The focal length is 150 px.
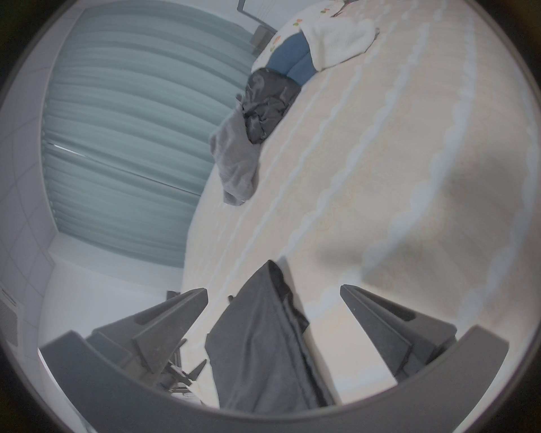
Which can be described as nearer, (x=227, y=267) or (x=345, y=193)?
(x=345, y=193)

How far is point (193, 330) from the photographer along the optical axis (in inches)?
19.04

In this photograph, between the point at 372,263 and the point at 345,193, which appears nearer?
the point at 372,263

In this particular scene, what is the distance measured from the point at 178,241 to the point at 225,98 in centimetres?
194.6

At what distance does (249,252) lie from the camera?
0.830ft

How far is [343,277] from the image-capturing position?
11.3 centimetres

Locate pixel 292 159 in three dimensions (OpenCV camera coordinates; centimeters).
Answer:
(3.6, -8.9, 21.8)

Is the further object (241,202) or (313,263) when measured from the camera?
(241,202)

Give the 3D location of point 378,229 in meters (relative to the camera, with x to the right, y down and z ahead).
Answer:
(0.085, 0.009, 0.099)

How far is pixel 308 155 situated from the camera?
19.1 cm

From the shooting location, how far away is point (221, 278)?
0.336 metres

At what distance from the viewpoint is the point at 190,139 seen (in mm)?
1203

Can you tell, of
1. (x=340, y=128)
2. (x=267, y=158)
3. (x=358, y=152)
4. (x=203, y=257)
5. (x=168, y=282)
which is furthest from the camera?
(x=168, y=282)

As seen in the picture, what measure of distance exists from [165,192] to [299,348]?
6.135ft

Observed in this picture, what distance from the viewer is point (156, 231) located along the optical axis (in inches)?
67.64

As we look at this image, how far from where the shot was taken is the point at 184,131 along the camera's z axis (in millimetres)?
1138

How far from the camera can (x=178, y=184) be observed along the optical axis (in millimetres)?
1448

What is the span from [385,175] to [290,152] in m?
0.161

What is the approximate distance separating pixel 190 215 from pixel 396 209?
79.09 inches

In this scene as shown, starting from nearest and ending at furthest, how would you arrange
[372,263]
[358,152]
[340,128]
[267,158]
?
[372,263], [358,152], [340,128], [267,158]

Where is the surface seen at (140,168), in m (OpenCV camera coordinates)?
(-1.379, -0.516, 1.181)

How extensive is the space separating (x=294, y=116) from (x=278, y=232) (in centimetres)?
23.1

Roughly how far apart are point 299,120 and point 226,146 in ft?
0.537
